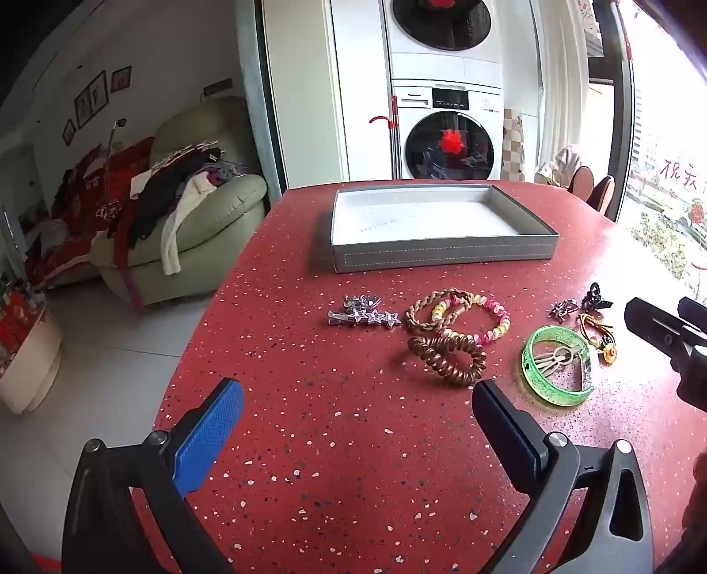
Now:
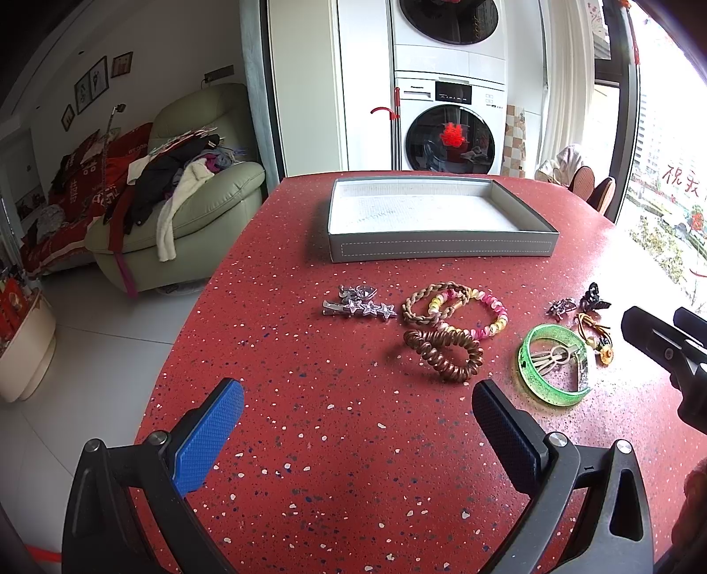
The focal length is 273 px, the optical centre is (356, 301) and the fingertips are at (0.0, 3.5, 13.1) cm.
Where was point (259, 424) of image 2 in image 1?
[268, 433]
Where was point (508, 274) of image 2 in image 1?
[510, 278]
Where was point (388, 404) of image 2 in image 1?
[394, 409]
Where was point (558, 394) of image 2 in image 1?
[562, 395]
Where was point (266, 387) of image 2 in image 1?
[274, 396]
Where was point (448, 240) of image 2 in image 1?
[449, 247]
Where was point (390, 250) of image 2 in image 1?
[393, 259]
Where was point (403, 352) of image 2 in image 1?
[408, 359]
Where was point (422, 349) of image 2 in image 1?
[426, 354]
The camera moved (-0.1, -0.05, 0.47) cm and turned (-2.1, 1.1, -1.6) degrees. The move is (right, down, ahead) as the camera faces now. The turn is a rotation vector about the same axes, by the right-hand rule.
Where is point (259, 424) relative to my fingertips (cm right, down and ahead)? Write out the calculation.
Match in image 1: (268, 433)
Lens distortion: too large to triangulate
Depth by eye ≈ 16.5 cm
Right of the camera ≈ -6.6 cm
Down from the camera ≈ 8.4 cm
Offset = (right, down, depth) − fingertips = (-6.6, 8.4, 16.5) − (0.0, 3.5, 13.1) = (-6.6, 4.9, 3.4) cm
Would the fingertips close on that exact spot? no
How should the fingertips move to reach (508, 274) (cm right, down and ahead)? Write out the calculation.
Match in image 1: (510, 278)
Lens distortion: too large to triangulate
Depth by eye ≈ 26.9 cm
Right of the camera ≈ 16.9 cm
Down from the camera ≈ -3.1 cm
Offset = (right, down, depth) − fingertips = (16.9, -3.1, 26.9) − (0.0, 3.5, 13.1) = (16.9, -6.6, 13.8) cm
Would the fingertips close on that exact spot? no
